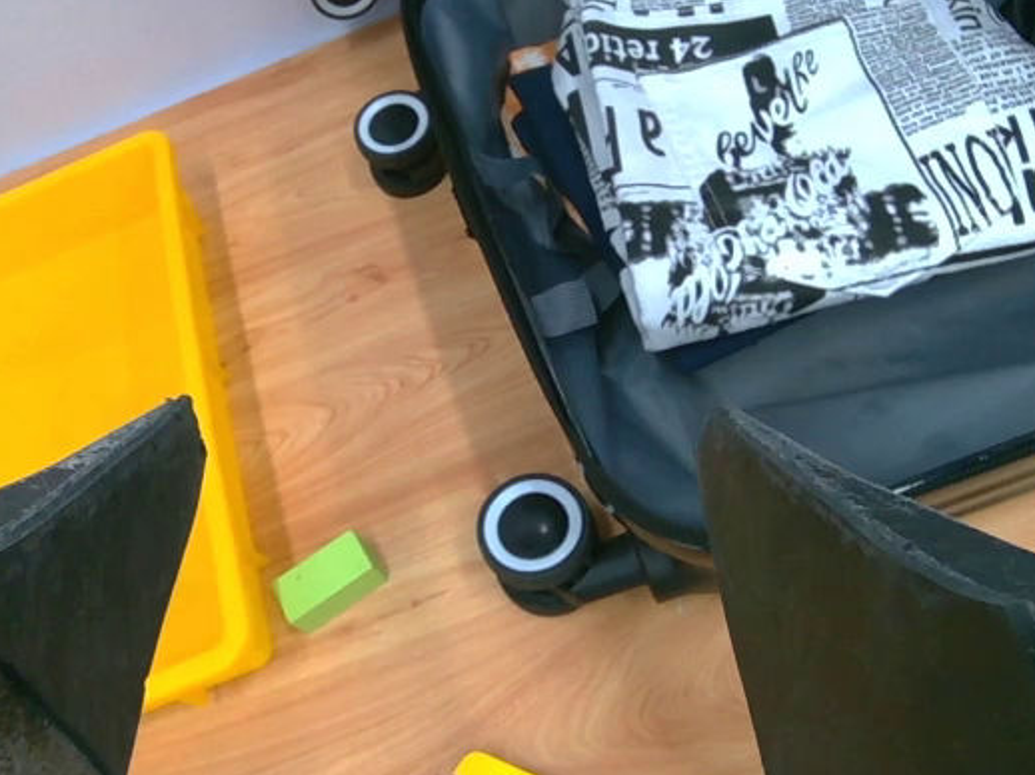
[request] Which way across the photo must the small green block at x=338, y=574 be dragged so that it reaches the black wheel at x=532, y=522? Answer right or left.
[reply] Right
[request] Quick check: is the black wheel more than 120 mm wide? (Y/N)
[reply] N
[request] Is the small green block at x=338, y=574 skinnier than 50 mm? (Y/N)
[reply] Y
